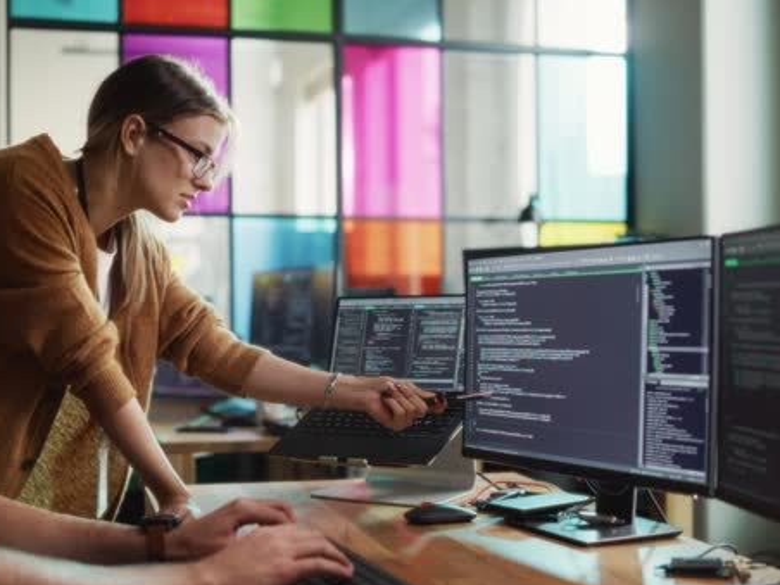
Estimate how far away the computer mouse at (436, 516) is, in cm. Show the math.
Opposite edges: (404, 514), (477, 514)
True span ≈ 12.3 cm
Span in pixels = 477 − 404 = 73 px
Focal length ≈ 1020 px
Depth = focal length × true span ÷ span in pixels = 1020 × 12.3 ÷ 73 = 171.9 cm
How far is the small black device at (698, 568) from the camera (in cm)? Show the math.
Opposite edges: (659, 566), (735, 569)
True span ≈ 10.0 cm
Span in pixels = √((735 − 659)² + (569 − 566)²) = 76 px
Depth = focal length × true span ÷ span in pixels = 1020 × 10.0 ÷ 76 = 134.2 cm
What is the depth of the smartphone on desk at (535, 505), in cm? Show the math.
Opposite edges: (482, 504), (585, 504)
True span ≈ 17.8 cm
Span in pixels = 585 − 482 = 103 px
Depth = focal length × true span ÷ span in pixels = 1020 × 17.8 ÷ 103 = 176.3 cm
